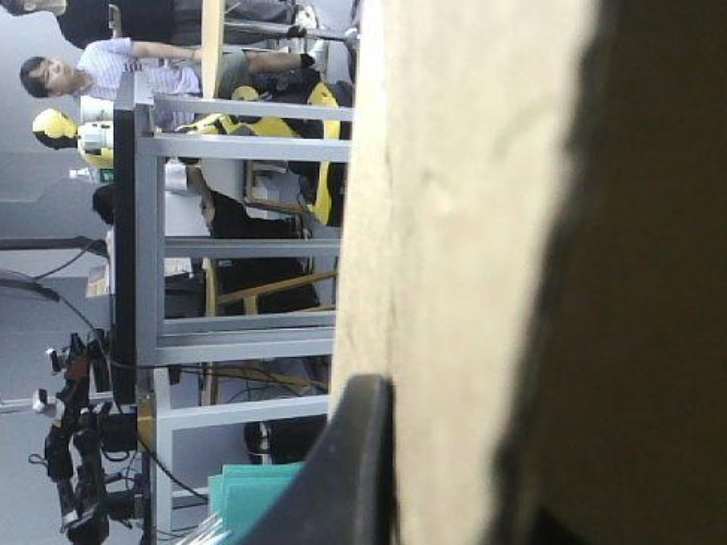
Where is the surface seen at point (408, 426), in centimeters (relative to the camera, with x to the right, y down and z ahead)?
(0.6, 2.0, 9.7)

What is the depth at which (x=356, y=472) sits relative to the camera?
0.285ft

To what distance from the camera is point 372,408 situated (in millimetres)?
103

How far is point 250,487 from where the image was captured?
8.651 feet

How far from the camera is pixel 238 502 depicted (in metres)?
2.619

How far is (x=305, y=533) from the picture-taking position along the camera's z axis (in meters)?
0.075

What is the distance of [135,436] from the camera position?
281.1 cm

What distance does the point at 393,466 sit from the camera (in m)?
0.102

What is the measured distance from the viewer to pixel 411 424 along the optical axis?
9.6cm

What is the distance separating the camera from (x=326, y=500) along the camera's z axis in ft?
0.268
